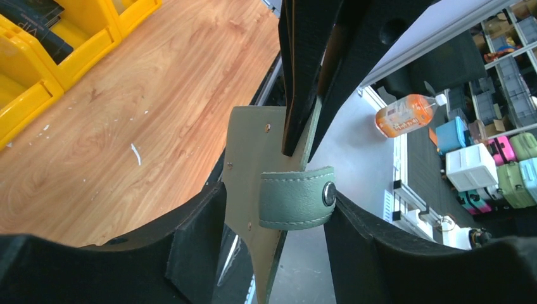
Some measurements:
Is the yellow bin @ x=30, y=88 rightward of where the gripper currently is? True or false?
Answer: false
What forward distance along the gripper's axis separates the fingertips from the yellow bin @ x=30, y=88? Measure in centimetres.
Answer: 16.2 cm
